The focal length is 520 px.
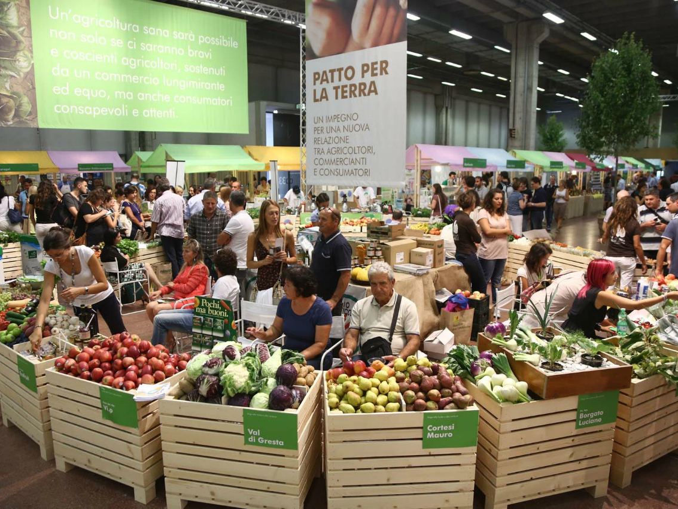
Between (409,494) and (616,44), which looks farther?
(616,44)

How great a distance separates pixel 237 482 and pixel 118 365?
1026 millimetres

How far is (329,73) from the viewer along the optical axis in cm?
476

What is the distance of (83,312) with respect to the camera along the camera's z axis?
4.02 meters

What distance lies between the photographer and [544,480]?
9.53 ft

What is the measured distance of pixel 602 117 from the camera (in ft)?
45.4

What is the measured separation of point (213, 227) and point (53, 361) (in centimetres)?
321

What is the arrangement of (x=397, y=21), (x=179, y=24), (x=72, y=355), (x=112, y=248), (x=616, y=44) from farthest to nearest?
(x=616, y=44) > (x=179, y=24) > (x=112, y=248) > (x=397, y=21) > (x=72, y=355)

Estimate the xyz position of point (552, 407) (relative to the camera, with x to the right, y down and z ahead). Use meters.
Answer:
(1.16, 0.83, 2.80)

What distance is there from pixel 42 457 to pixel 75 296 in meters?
1.14

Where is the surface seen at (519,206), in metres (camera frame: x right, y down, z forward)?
(3.98, -1.05, 11.39)

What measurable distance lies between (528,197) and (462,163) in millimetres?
2700

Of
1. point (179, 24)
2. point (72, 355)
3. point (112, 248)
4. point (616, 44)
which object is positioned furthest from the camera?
point (616, 44)

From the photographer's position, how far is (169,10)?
8.41 meters

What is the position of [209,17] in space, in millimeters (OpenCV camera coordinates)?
(-2213, -4042, 8790)

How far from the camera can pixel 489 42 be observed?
20.0 metres

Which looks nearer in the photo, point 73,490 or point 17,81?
point 73,490

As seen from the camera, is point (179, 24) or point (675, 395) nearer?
point (675, 395)

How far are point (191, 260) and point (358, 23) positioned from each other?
2668 millimetres

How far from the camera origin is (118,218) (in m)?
8.43

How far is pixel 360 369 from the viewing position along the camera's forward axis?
296 cm

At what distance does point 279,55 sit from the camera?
79.1 ft

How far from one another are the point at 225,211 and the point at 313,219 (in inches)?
94.5
